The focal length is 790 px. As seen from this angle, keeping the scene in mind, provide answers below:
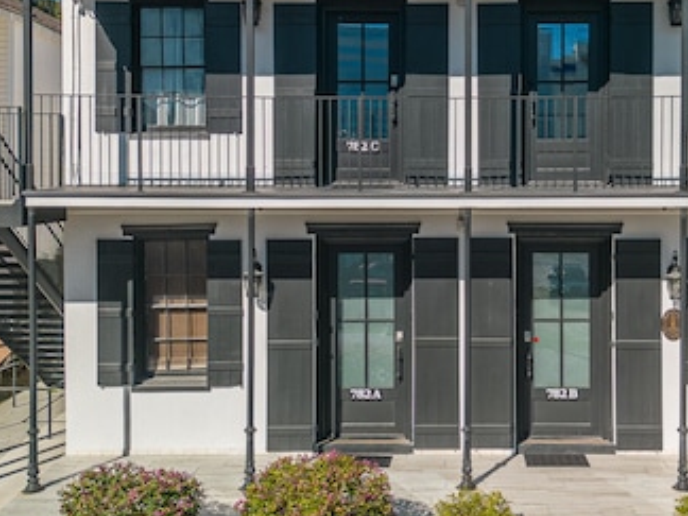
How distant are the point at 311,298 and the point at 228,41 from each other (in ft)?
10.4

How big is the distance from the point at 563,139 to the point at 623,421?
3.41 metres

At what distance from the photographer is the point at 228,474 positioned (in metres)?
9.11

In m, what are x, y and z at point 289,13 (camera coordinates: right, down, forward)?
(-0.63, -2.88, 9.29)

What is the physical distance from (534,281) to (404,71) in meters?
2.96

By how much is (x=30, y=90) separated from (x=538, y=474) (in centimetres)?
676

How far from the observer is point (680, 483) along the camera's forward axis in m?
8.11

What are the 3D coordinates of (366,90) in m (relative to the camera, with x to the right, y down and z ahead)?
(0.28, -2.03, 9.49)

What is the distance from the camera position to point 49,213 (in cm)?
954

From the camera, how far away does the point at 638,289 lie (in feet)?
29.9

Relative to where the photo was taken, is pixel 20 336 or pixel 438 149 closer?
pixel 438 149

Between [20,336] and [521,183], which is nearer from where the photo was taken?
[521,183]

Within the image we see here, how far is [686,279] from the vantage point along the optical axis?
337 inches

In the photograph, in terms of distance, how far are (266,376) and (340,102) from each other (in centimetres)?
336

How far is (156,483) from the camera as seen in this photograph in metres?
7.31

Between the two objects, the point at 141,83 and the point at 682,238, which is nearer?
the point at 682,238

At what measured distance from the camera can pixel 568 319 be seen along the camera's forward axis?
9.43 metres

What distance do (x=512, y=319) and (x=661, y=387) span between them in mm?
1928

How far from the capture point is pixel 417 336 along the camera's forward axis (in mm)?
9435

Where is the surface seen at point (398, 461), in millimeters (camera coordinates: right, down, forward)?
(644, 2312, 9264)

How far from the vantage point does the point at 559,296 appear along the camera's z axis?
9.42 m
